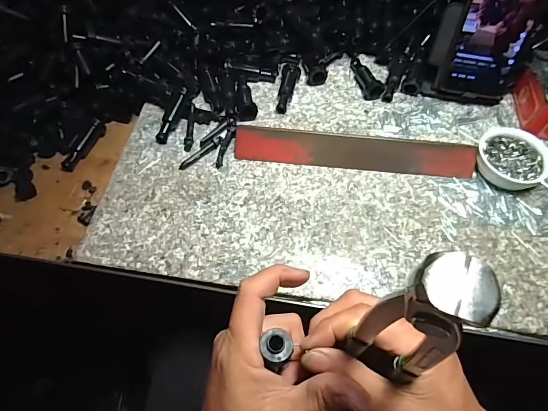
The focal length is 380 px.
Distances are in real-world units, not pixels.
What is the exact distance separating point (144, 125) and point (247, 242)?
0.641ft

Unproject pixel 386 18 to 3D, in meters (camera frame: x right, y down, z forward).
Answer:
(0.148, -0.245, 0.499)

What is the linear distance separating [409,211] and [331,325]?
0.219 m

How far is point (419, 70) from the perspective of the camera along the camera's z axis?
0.482m

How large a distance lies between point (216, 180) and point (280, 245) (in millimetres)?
102

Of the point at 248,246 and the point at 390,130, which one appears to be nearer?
the point at 248,246

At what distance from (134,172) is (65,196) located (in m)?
0.083

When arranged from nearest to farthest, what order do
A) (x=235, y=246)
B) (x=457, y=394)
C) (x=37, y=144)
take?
1. (x=457, y=394)
2. (x=235, y=246)
3. (x=37, y=144)

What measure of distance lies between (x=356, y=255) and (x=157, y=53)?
0.340 metres

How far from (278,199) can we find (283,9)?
0.274 m

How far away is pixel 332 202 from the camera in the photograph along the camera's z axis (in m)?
0.402

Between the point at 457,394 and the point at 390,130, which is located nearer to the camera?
the point at 457,394

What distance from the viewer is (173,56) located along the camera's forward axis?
1.588ft

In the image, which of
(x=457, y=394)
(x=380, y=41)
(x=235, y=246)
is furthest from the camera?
(x=380, y=41)

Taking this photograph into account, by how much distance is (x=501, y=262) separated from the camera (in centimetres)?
37.2

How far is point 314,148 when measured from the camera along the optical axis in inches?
16.66

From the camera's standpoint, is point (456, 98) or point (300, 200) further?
point (456, 98)

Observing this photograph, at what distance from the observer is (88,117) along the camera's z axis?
0.473m

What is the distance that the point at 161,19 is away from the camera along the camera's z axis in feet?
1.645

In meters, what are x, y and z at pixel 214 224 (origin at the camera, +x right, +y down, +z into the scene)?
(-0.060, 0.019, 0.385)

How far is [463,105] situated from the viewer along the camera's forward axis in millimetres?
483

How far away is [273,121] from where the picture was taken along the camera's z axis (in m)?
0.461

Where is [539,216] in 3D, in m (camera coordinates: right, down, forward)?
(0.276, 0.011, 0.399)
